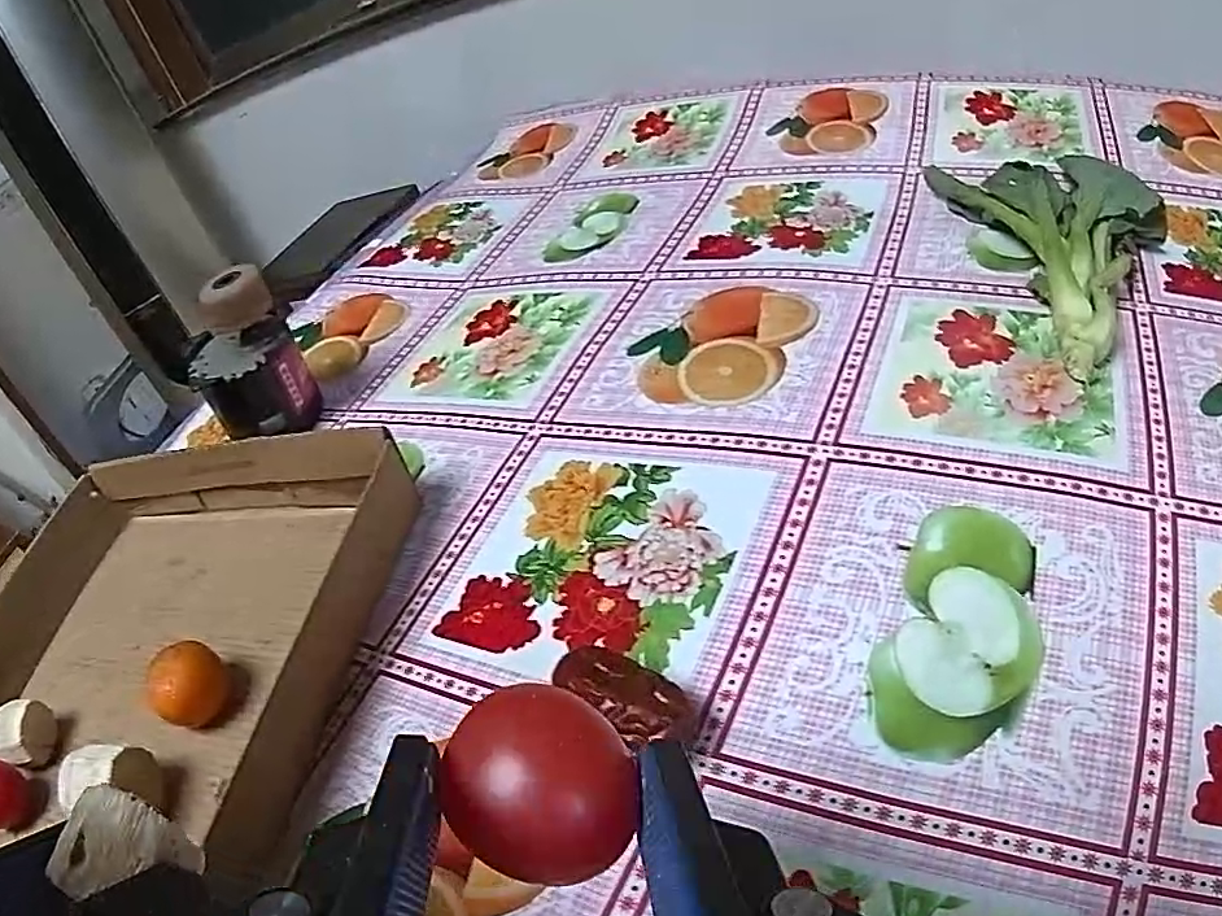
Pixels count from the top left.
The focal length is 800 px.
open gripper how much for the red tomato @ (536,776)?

approximately 3.1 centimetres

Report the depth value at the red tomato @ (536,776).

approximately 11.1 centimetres

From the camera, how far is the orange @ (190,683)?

approximately 26.7 centimetres

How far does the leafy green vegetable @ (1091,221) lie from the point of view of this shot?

approximately 27.5 centimetres

